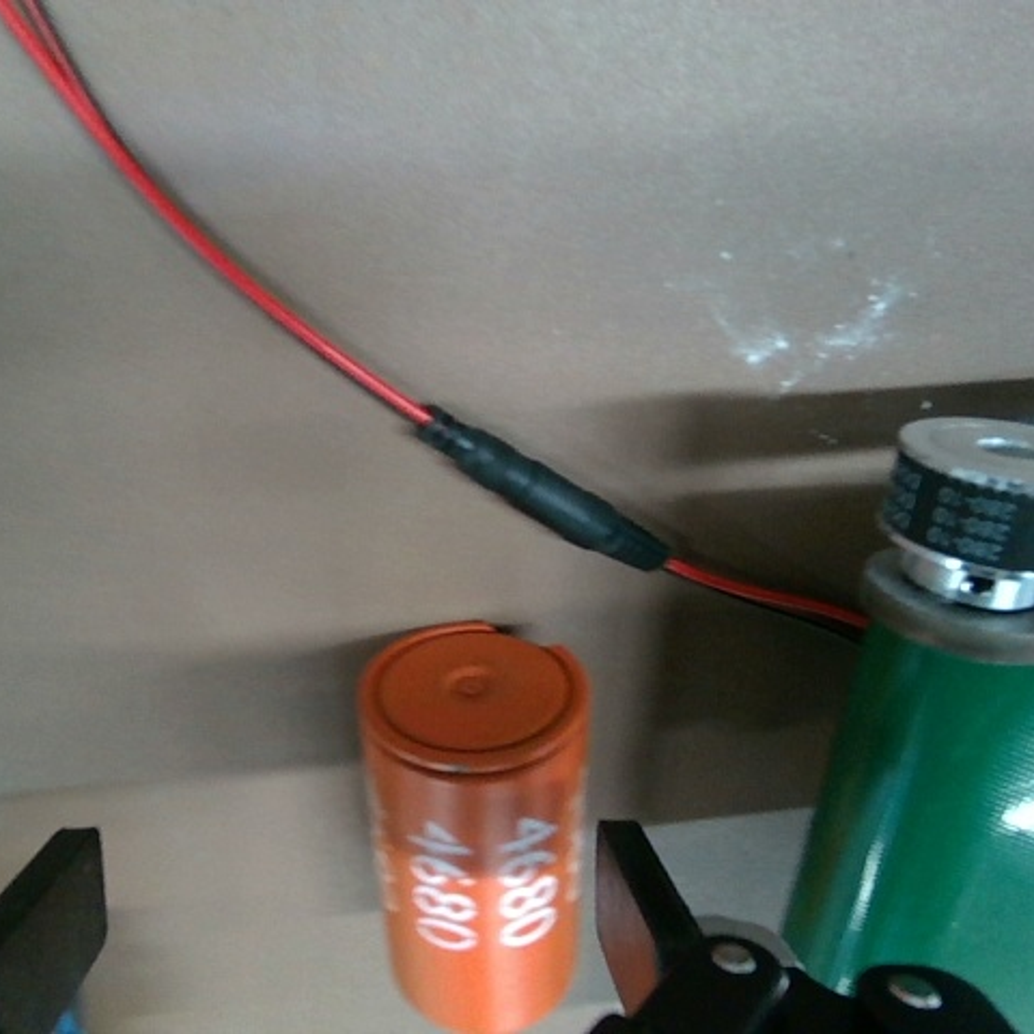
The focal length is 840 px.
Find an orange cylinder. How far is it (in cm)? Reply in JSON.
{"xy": [474, 711], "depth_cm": 16.1}
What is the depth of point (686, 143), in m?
0.147
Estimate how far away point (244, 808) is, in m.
0.200
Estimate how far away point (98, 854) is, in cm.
14.8
